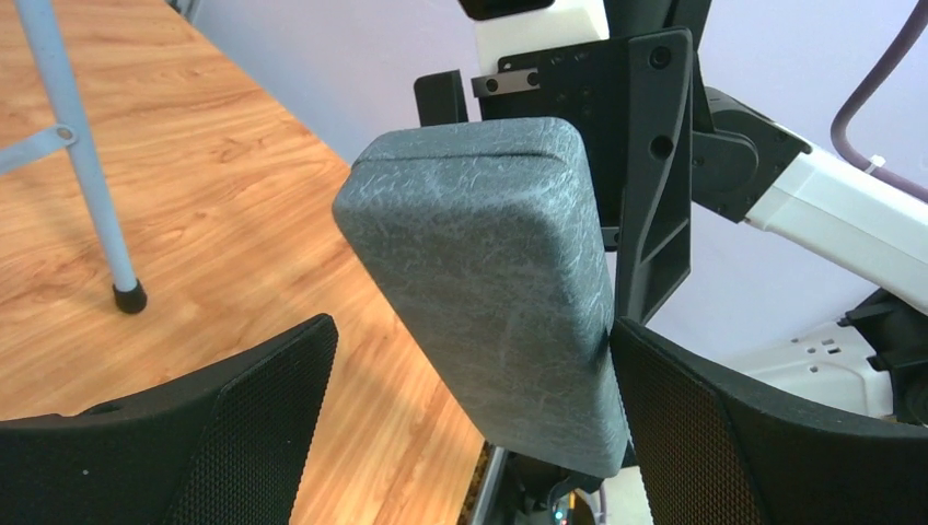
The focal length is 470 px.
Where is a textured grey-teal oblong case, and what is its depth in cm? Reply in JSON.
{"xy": [465, 207], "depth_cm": 10.7}
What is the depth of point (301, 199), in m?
0.57
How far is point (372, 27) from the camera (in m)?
0.64
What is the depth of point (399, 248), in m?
0.12
